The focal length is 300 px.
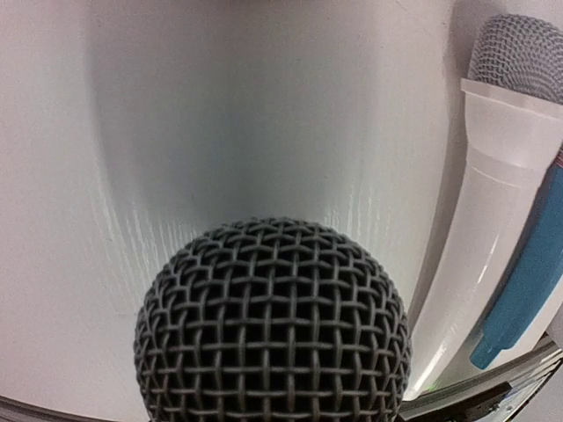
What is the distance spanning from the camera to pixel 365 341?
0.067 m

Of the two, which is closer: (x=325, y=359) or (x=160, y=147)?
(x=325, y=359)

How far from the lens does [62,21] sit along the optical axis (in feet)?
0.267

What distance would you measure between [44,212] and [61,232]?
13mm

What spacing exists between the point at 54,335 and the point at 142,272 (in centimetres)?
9.9

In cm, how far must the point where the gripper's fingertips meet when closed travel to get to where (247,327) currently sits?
4.1

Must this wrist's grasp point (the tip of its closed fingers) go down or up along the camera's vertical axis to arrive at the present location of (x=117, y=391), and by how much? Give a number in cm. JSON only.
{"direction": "down", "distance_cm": 8.7}

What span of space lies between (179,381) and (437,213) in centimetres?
13.6

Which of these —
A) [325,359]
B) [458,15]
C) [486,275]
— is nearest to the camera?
[325,359]

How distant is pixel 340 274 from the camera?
0.074 metres

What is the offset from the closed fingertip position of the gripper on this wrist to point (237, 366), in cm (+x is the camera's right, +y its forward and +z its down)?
(-0.7, -3.5, -1.9)

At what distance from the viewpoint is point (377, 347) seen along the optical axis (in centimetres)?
6.9

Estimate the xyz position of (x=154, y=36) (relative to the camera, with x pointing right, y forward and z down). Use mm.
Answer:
(-44, 91, -64)

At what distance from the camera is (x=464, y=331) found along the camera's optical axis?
136mm

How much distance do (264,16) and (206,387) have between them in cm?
11.5

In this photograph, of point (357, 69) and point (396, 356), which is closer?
point (396, 356)

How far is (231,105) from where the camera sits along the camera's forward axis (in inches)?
4.21

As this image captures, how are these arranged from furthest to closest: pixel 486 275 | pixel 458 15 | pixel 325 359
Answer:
pixel 486 275
pixel 458 15
pixel 325 359

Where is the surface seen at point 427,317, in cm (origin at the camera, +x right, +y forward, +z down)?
(8.3, 14.5, 5.8)

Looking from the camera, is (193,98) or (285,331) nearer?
(285,331)

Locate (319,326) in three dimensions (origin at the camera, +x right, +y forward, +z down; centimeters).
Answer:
(1.0, 6.3, 2.6)

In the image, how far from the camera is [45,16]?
78mm

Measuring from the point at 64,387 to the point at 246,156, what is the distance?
245 millimetres

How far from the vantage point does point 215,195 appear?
0.122m

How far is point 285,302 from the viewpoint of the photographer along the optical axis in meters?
0.065

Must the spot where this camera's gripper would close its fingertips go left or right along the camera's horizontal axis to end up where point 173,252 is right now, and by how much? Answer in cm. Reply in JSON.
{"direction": "left", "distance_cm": 4.6}

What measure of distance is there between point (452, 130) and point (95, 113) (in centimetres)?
15.3
